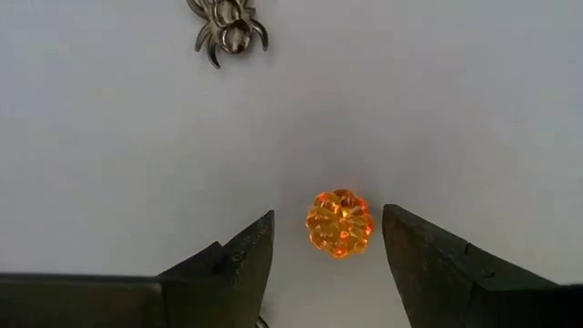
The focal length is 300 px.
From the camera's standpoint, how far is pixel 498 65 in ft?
0.35

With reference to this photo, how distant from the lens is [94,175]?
4.32 inches

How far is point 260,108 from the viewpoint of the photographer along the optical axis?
10.7 cm

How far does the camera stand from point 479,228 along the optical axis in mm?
113

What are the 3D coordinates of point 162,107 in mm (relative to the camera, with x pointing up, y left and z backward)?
(22, 48, -107)

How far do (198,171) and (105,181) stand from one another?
35 millimetres

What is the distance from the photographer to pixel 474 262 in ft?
0.21

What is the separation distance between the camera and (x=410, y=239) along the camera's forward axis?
83 millimetres

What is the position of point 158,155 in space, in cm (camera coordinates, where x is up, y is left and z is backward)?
(0.4, 5.0, -10.9)

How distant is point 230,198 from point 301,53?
0.06 m

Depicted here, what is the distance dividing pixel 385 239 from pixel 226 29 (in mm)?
90

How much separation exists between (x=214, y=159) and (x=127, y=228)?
0.04 meters

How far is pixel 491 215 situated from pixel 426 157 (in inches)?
1.37

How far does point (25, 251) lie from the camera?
0.371ft

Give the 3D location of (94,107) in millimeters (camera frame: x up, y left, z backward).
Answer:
(22, 73, -107)

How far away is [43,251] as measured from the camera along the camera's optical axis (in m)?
0.11

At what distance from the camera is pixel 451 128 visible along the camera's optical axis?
4.28 inches

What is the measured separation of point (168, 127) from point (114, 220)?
1.65 inches
